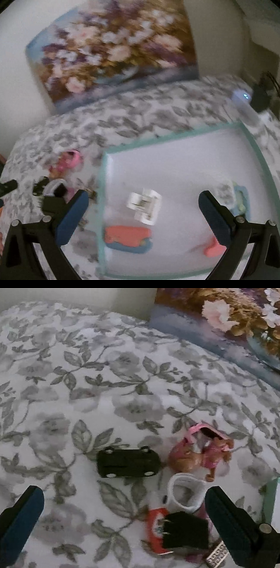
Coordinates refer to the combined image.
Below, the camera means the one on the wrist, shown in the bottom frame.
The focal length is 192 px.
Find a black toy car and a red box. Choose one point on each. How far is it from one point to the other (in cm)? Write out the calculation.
Black toy car: at (129, 463), depth ≈ 21.6 cm
Red box: at (155, 530), depth ≈ 18.7 cm
Gap in the image plane ≈ 7.7 cm
Depth gap = 21.6 - 18.7 = 2.9 cm
Total distance = √(gap in the image plane² + depth gap²) = √(7.7² + 2.9²) = 8.2 cm
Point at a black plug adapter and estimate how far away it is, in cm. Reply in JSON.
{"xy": [183, 534], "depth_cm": 15.7}
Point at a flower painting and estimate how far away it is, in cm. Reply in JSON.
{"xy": [264, 312], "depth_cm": 26.4}
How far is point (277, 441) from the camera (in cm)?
28.0
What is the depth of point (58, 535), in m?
0.188
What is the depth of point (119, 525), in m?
0.202
